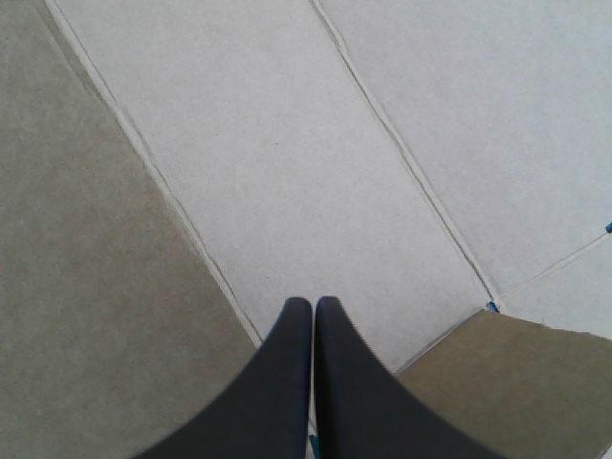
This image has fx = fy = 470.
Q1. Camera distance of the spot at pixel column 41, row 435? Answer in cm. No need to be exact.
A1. Roughly 21 cm.

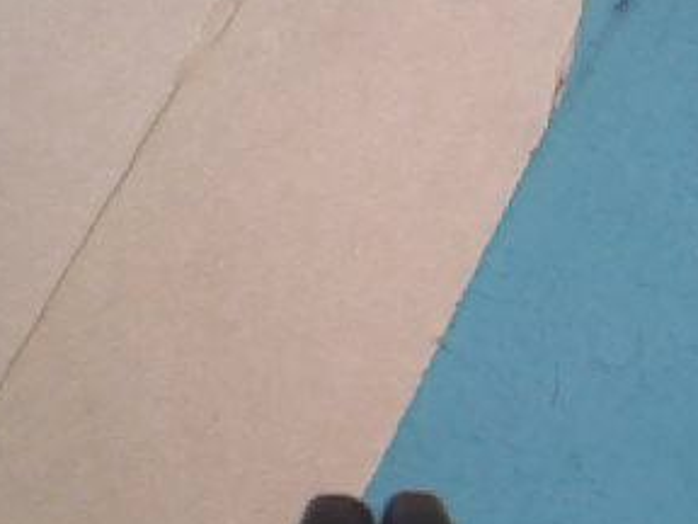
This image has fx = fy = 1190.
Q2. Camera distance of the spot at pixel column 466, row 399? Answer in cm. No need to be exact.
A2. Roughly 33 cm.

